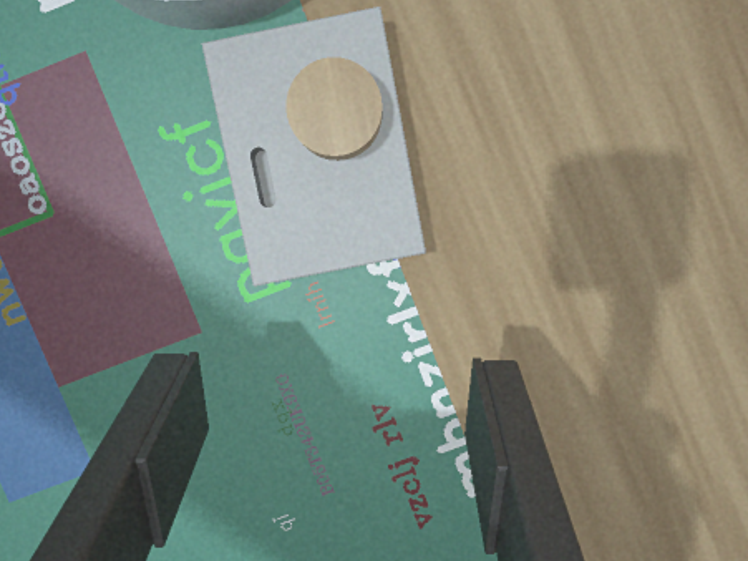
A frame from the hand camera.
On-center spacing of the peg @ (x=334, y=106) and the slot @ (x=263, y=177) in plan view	29 mm
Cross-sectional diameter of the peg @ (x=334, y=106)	27 mm
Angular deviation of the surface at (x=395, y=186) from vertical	90°
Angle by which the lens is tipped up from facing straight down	4°
